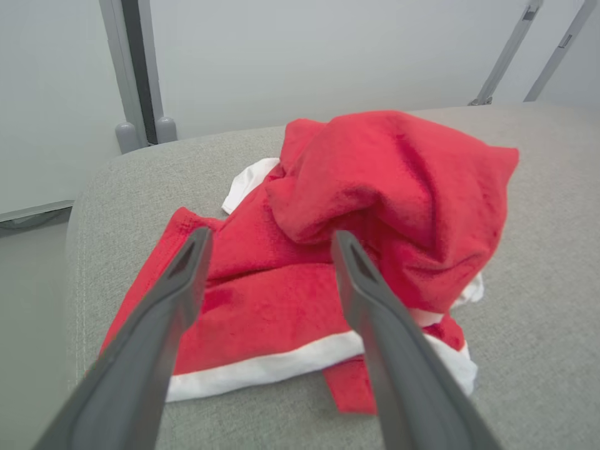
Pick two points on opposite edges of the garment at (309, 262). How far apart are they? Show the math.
Actual size ≈ 14.1 cm
Endpoints: (276, 380), (352, 114)
Apparent size = √((352 - 276)² + (380 - 114)²) = 277 px
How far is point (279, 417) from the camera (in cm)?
16.8
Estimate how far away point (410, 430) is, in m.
0.054
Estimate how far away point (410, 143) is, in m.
0.148
